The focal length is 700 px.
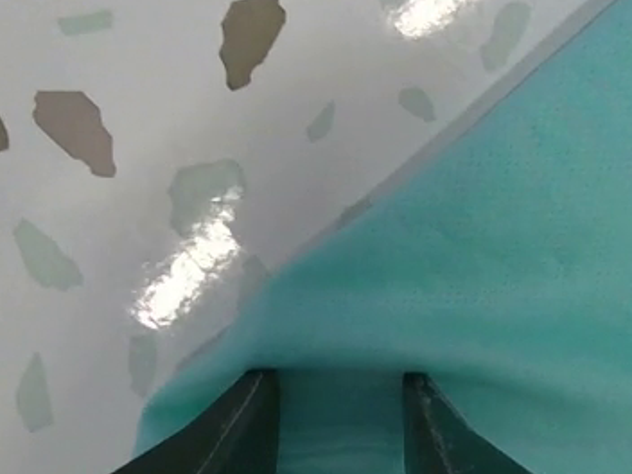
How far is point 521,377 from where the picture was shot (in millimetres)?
147

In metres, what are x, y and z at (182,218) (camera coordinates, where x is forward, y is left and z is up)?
(0.149, 0.028, 0.004)

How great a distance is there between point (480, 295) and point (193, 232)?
0.061 meters

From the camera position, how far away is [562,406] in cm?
14.8

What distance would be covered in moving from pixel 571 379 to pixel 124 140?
0.349 feet

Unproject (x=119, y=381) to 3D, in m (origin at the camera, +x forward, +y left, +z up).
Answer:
(0.158, 0.043, -0.032)

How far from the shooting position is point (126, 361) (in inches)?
6.16

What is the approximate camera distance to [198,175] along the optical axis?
14.7 centimetres

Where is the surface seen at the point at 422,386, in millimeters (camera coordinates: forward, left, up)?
(127, -20, -28)

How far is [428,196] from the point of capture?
14.3 cm

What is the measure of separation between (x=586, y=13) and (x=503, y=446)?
0.094 metres

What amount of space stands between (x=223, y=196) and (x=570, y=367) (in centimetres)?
8.2

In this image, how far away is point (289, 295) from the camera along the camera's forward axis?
14.9 centimetres

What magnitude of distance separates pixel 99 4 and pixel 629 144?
0.108 m

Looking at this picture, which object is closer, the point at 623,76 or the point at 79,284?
the point at 623,76

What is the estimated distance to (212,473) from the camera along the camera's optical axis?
90mm

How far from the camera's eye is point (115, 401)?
159 millimetres

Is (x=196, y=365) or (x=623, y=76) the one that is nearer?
(x=623, y=76)

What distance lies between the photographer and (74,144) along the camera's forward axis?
14.8 cm
